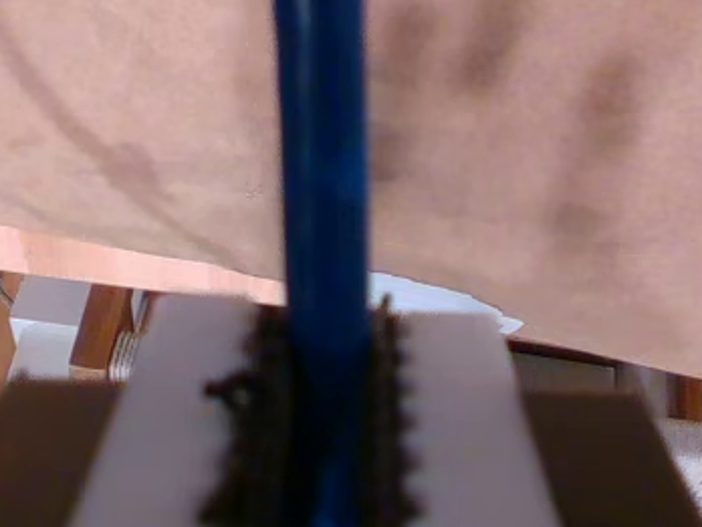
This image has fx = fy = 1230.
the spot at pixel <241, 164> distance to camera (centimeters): 35.6
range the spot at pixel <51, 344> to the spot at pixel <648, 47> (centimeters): 163.6
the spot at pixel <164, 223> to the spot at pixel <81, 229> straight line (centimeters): 3.1
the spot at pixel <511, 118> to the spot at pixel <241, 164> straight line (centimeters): 7.8
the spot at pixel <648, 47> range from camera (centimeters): 32.8
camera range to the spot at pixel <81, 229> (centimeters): 39.3
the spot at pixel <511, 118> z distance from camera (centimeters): 34.5
